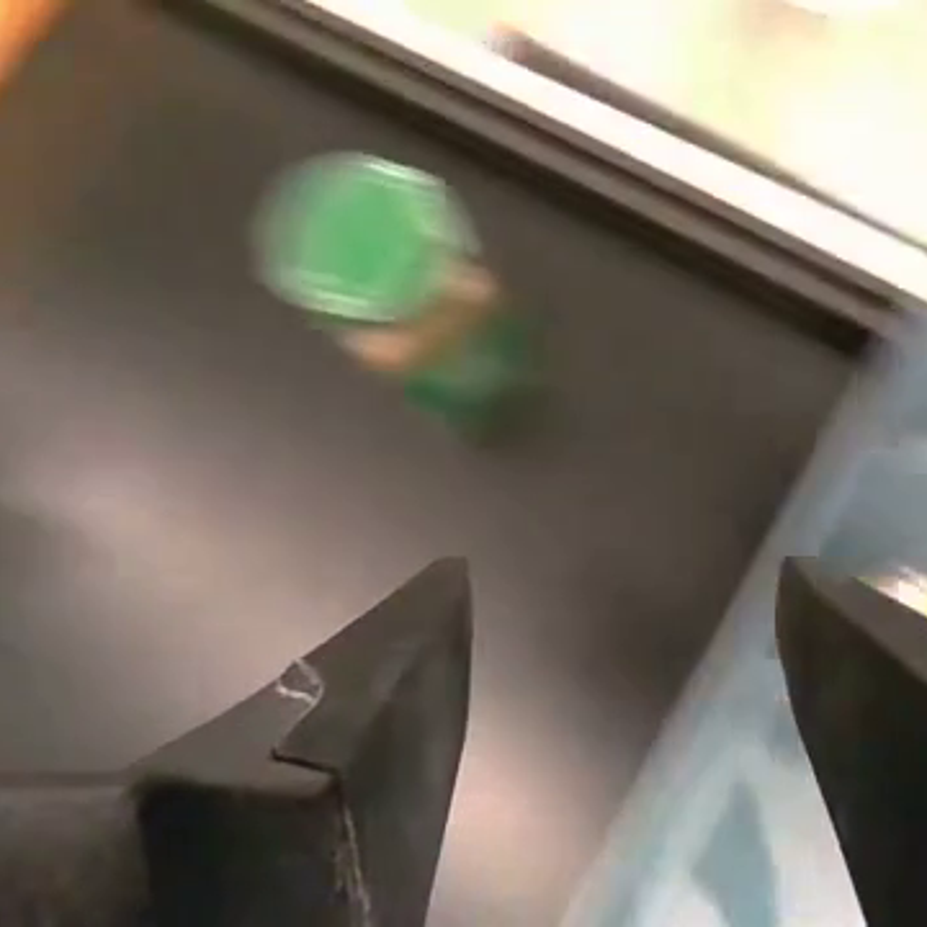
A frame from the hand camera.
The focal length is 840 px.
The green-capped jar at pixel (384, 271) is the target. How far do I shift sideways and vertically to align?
57 mm left, then 25 mm up

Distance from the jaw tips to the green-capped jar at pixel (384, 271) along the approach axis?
126 mm

